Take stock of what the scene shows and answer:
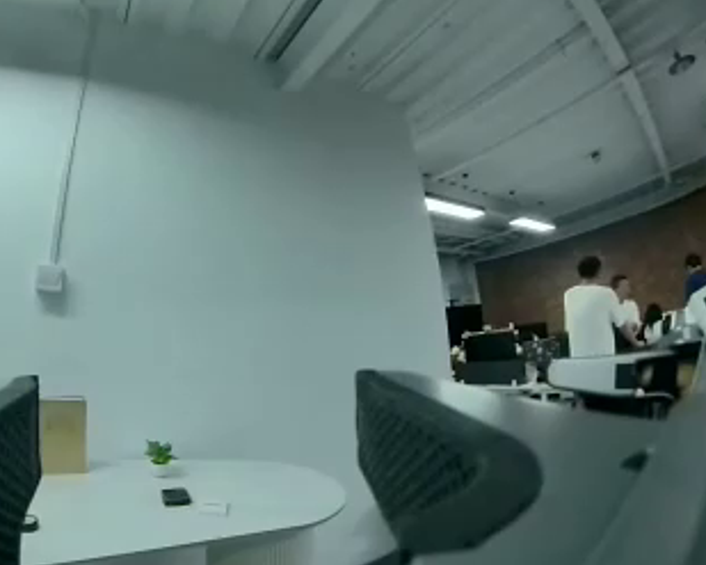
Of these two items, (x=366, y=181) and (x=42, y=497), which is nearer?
(x=42, y=497)

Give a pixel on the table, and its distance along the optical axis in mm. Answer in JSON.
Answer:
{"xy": [183, 511], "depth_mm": 699}

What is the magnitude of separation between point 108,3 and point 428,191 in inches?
133.44

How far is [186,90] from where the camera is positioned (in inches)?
47.79

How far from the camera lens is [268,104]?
4.941ft

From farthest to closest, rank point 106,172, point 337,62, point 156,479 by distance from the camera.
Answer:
1. point 337,62
2. point 106,172
3. point 156,479

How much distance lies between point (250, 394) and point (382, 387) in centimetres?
127.5

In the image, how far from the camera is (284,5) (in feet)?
4.13

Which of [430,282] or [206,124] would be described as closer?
[206,124]

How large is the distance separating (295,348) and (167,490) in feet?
2.42

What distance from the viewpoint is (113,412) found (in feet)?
3.00

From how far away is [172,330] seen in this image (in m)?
1.08

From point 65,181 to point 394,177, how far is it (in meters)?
1.70

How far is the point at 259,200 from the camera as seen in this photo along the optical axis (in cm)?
138.6

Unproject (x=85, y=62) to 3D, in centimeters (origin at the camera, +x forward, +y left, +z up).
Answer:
(90.8, 102.4, 88.7)

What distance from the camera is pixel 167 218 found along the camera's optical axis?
43.54 inches

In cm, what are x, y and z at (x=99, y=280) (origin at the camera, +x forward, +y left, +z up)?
(92.1, 80.4, -2.7)

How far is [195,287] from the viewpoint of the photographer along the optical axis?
1.15 meters
